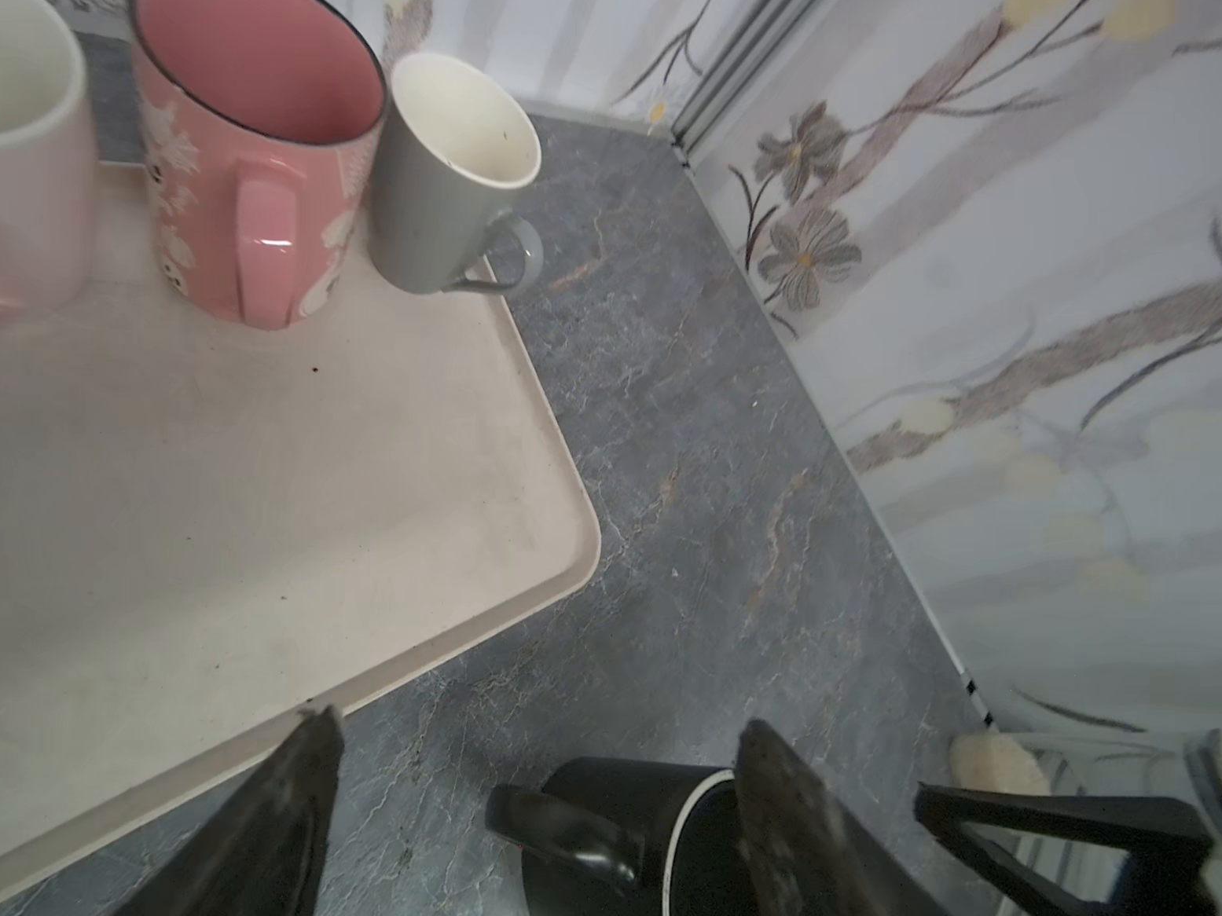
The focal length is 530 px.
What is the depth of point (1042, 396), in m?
0.47
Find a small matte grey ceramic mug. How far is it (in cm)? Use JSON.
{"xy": [450, 112], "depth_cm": 28.5}
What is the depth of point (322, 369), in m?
0.28
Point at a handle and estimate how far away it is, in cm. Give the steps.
Pixel: (533, 819)
Edge pixels: (488, 801), (643, 867)
Size in the image = sqrt((643 - 488)^2 + (867 - 801)^2) = 168 px
Actual size ≈ 5.9 cm
Distance from the camera = focal length * actual size / size in the image = 530 * 5.9 / 168 = 18.6 cm
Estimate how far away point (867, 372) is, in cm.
57.8
